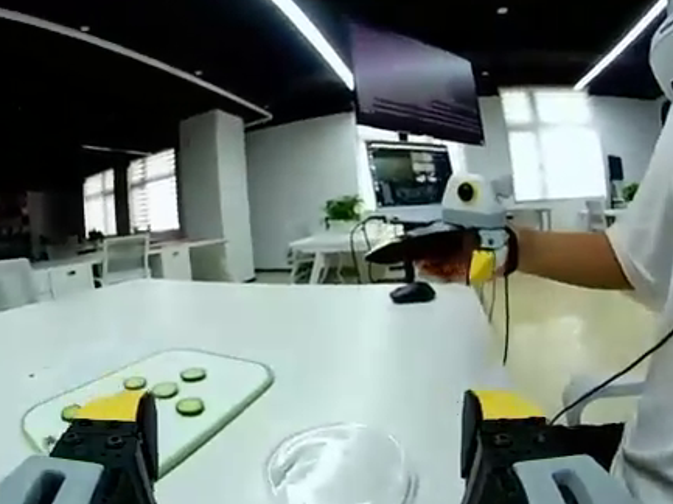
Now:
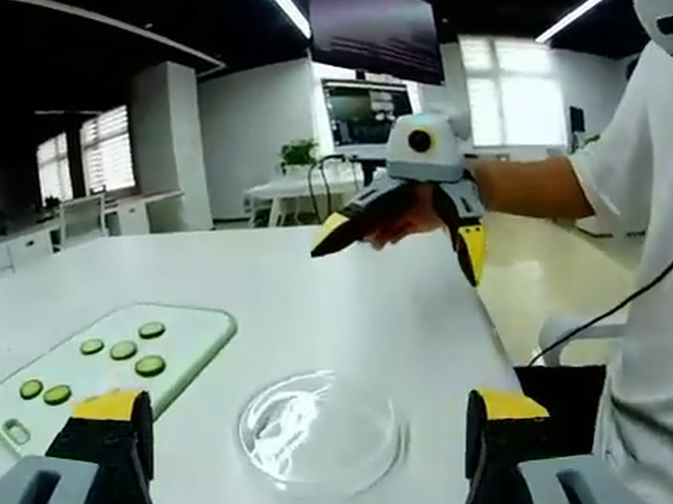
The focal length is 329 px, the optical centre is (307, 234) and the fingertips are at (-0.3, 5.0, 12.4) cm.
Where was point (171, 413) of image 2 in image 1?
[206, 449]
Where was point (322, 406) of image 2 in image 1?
[346, 454]
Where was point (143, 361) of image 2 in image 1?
[184, 402]
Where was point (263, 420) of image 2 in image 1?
[291, 461]
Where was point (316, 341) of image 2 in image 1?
[348, 396]
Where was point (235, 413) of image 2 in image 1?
[265, 453]
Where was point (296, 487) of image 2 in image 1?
out of view
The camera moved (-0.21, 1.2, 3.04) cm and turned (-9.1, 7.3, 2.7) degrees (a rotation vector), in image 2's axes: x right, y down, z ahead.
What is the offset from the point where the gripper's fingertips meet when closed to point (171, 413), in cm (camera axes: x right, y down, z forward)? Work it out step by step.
In image 1: (206, 449)
Lens distortion: too large to triangulate
Depth by eye ~ 21.2 cm
Right of the camera ~ -10.5 cm
Down from the camera ~ 13.8 cm
From the fingertips = (right, down, depth) - fingertips = (-10.5, 13.8, 21.2) - (-0.3, 5.0, 12.4) = (-10.2, 8.8, 8.8) cm
Would closing now pinch that exact spot? no
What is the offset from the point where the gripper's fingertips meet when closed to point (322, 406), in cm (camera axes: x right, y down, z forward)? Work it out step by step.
In image 1: (346, 454)
Lens distortion: too large to triangulate
Depth by eye ~ 21.4 cm
Right of the camera ~ 1.1 cm
Down from the camera ~ 12.4 cm
From the fingertips = (right, down, depth) - fingertips = (1.1, 12.4, 21.4) - (-0.3, 5.0, 12.4) = (1.4, 7.4, 9.0) cm
Would closing now pinch that exact spot? no
